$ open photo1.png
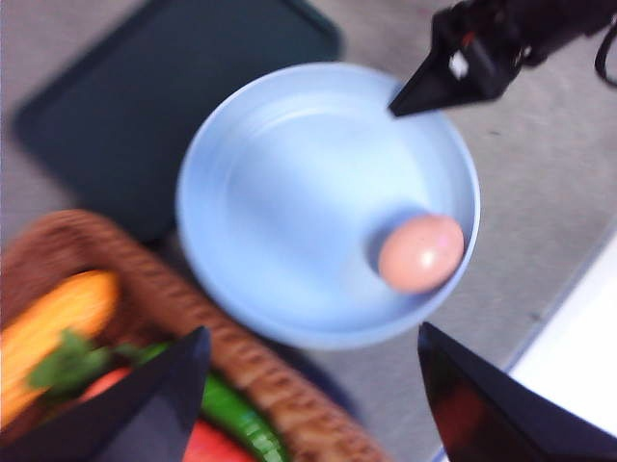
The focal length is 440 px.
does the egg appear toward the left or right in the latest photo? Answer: Right
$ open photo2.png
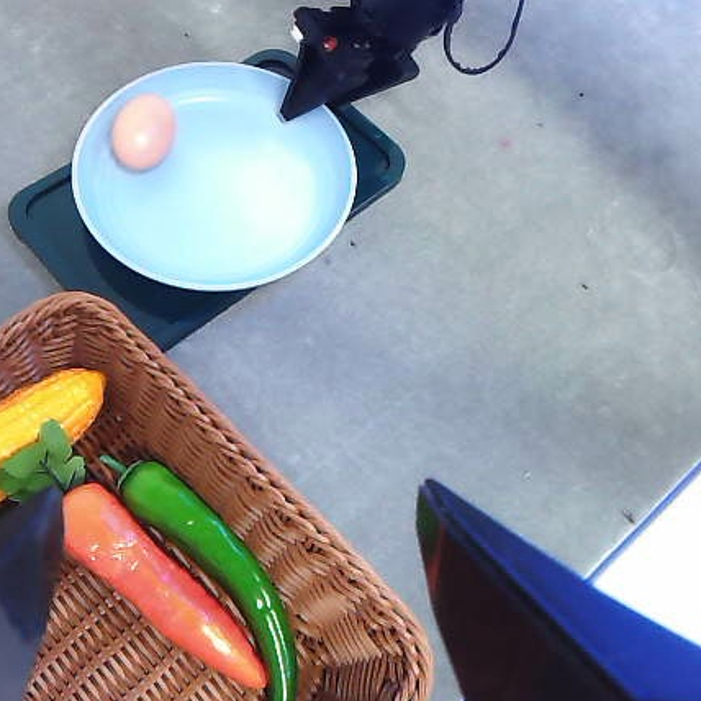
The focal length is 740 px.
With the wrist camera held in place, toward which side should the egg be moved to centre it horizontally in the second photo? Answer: Right
